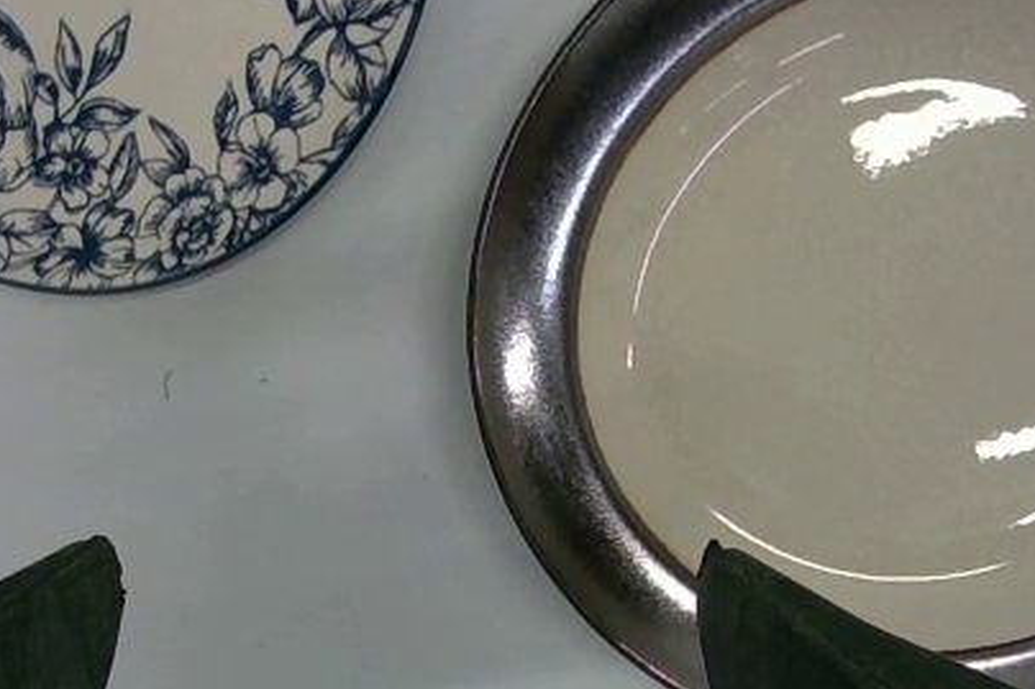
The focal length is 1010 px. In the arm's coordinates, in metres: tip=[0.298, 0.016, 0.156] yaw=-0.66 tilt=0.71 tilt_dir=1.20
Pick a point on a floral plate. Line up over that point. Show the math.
Floral plate: pixel (88, 57)
Where the gripper would land: (540, 423)
Offset right in the picture ≈ -0.132 m
Offset up in the picture ≈ 0.101 m
Picture right, in the arm's axes = (cos(yaw), sin(yaw)) = (cos(-0.66), sin(-0.66)) = (0.790, -0.613)
Picture up, in the arm's axes = (-sin(yaw), cos(yaw)) = (0.613, 0.790)
Move = offset right · picture right + offset up · picture up = -0.132 · (0.790, -0.613) + 0.101 · (0.613, 0.790) = (-0.042, 0.161) m
Goal = tip + move = (0.298, 0.016) + (-0.042, 0.161) = (0.256, 0.177) m
Length of the move = √((-0.042)² + 0.161²) = 0.166 m
Already lined up (within 0.02 m)? 0.166 ≥ 0.02, so no
